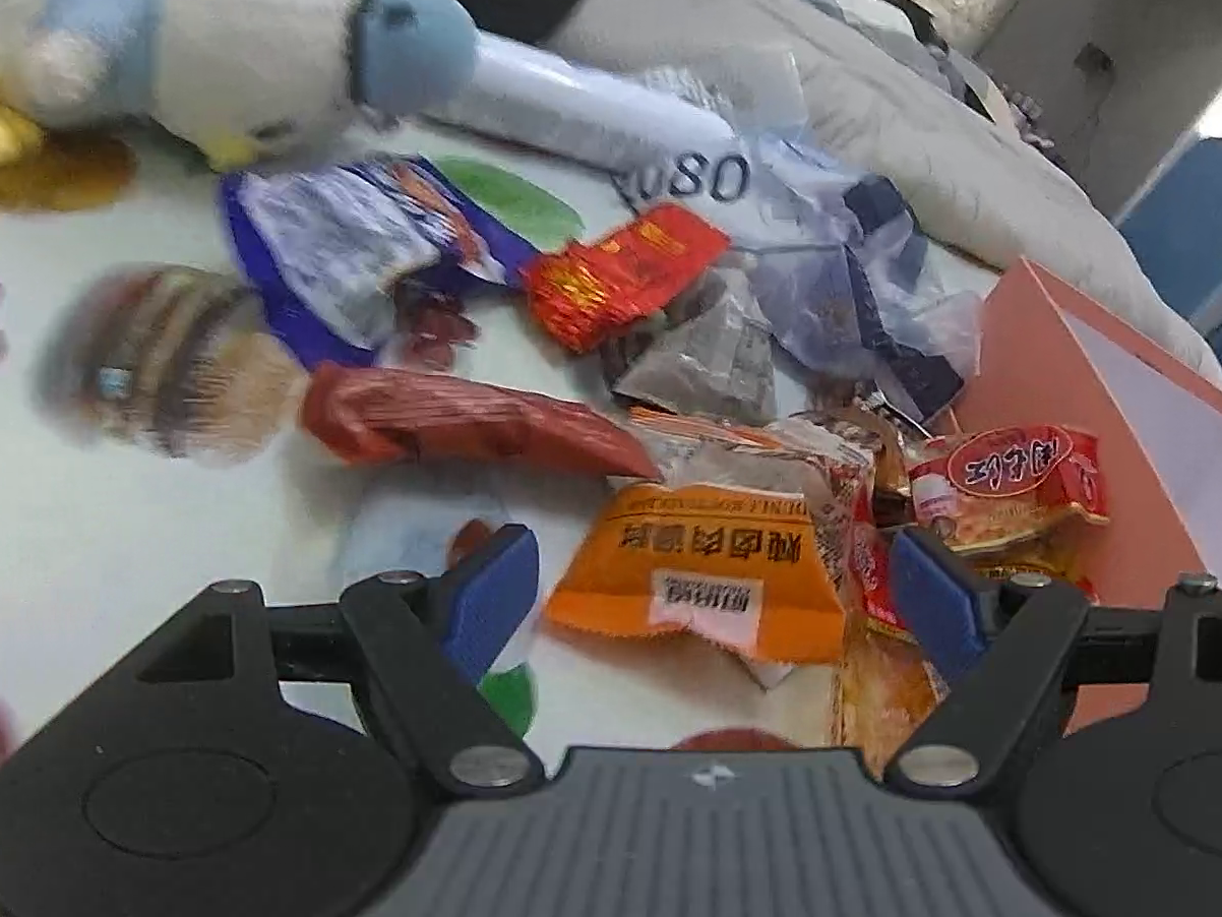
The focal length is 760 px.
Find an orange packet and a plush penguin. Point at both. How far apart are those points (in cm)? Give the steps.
Orange packet: at (709, 569), depth ≈ 23.9 cm
Plush penguin: at (160, 31), depth ≈ 22.3 cm
Difference in the image plane ≈ 29.8 cm
Depth difference = 23.9 - 22.3 = 1.6 cm
Total distance = √(difference in the image plane² + depth difference²) = √(29.8² + 1.6²) = 29.8 cm
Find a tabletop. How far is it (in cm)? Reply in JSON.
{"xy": [109, 518], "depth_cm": 16.7}
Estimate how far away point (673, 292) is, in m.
0.352
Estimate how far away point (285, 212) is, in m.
0.248
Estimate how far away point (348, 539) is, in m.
0.215
